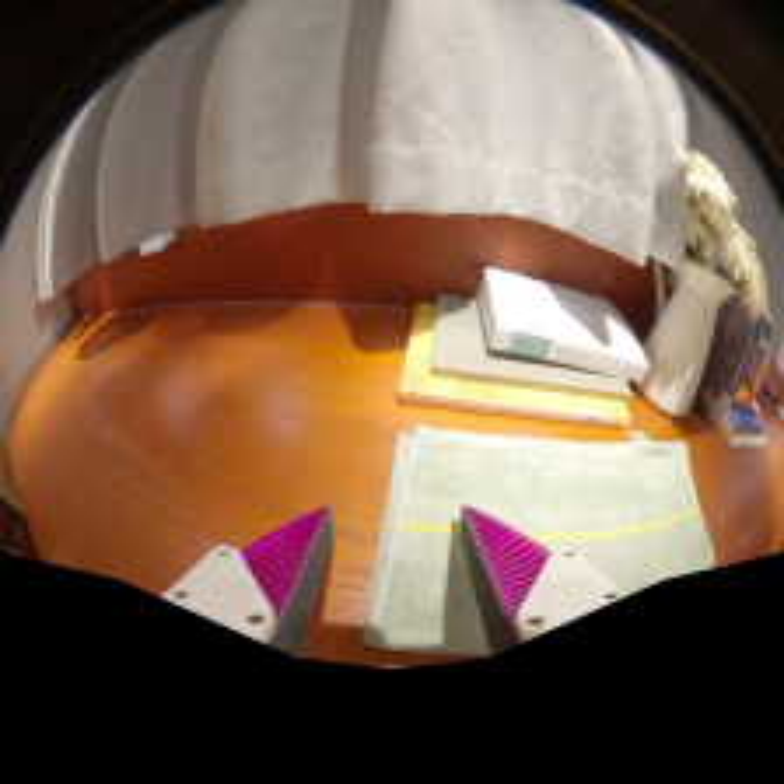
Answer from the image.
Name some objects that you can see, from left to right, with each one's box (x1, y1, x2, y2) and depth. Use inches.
- folded green towel: [364, 427, 714, 654]; 7.8 in
- yellow book: [396, 301, 630, 427]; 12.3 in
- gray book: [434, 294, 630, 399]; 13.5 in
- white book: [476, 266, 648, 382]; 12.2 in

